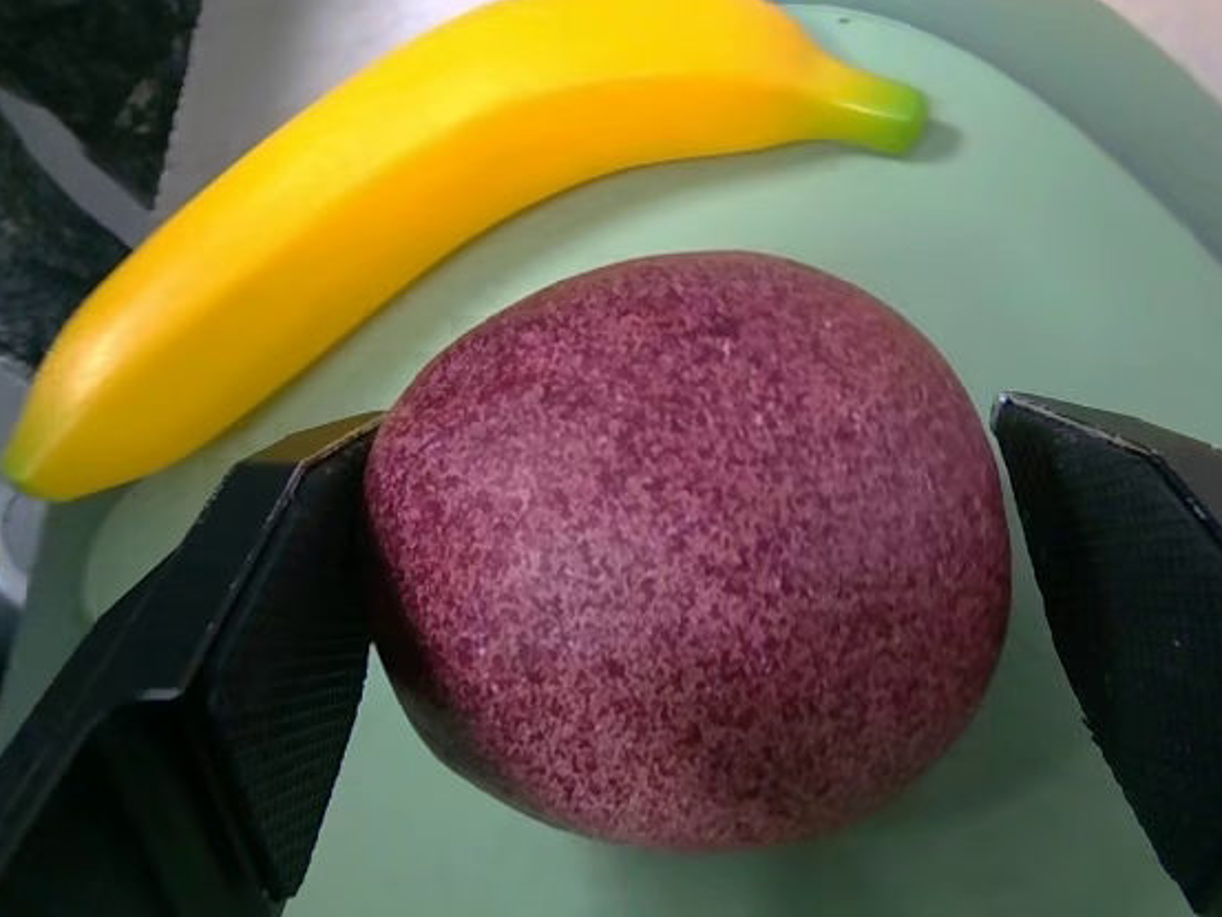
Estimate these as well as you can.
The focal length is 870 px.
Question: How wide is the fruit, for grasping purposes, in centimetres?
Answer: approx. 5.6 cm

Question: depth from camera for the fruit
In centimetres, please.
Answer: approx. 6.6 cm

